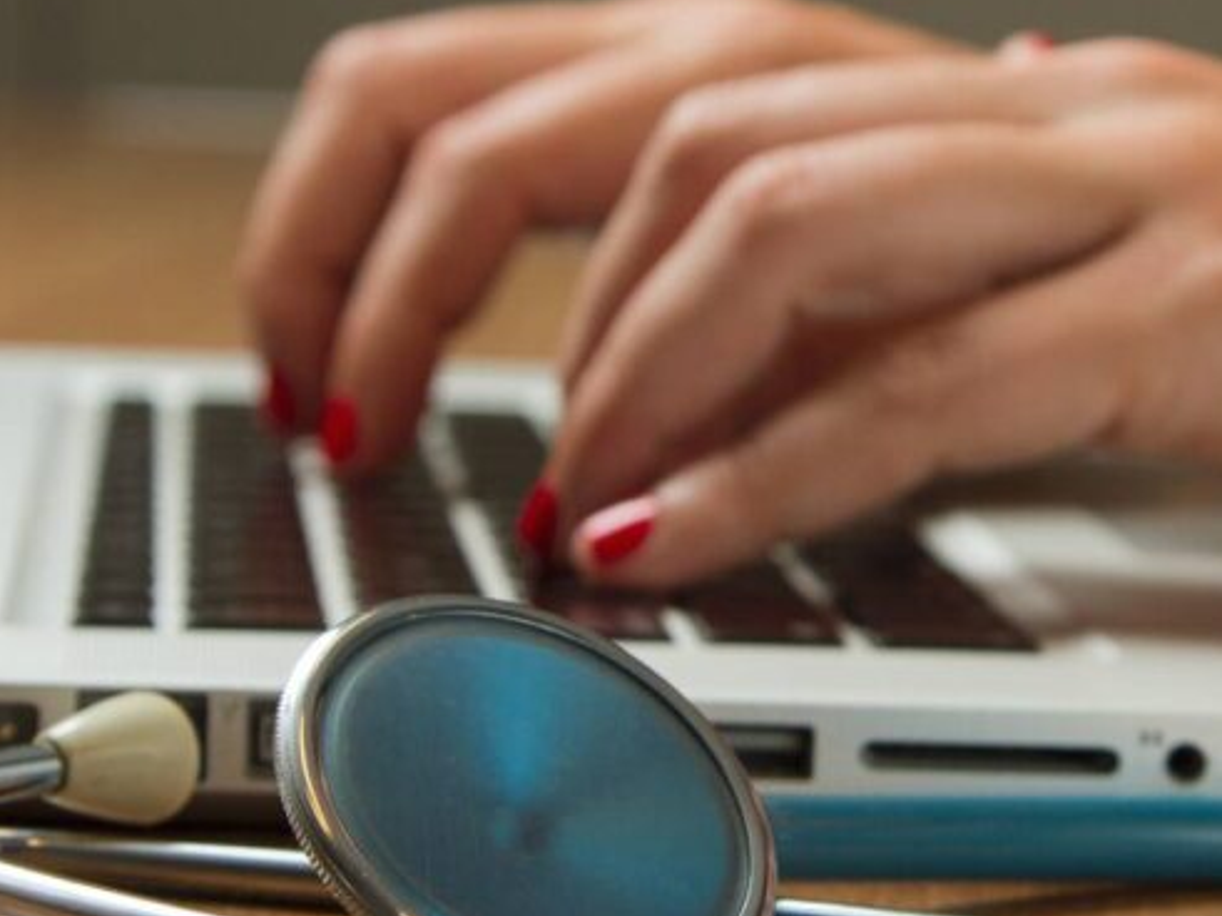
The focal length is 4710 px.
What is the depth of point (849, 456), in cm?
53.2
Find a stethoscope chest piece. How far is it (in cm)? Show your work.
Location: (523, 802)
Edge pixels: (289, 688), (767, 914)
Span in pixels = sqrt((767 - 289)^2 + (914 - 688)^2) = 529 px
Real span ≈ 4.4 cm
Depth = focal length * real span / span in pixels = 4710 * 4.4 / 529 = 39.2 cm
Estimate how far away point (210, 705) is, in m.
0.439
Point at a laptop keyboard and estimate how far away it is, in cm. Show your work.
Location: (434, 553)
Edge pixels: (103, 509), (1034, 643)
Span in pixels = sqrt((1034 - 103)^2 + (643 - 509)^2) = 941 px
Real span ≈ 10.8 cm
Depth = focal length * real span / span in pixels = 4710 * 10.8 / 941 = 54.1 cm
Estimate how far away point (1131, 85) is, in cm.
56.5
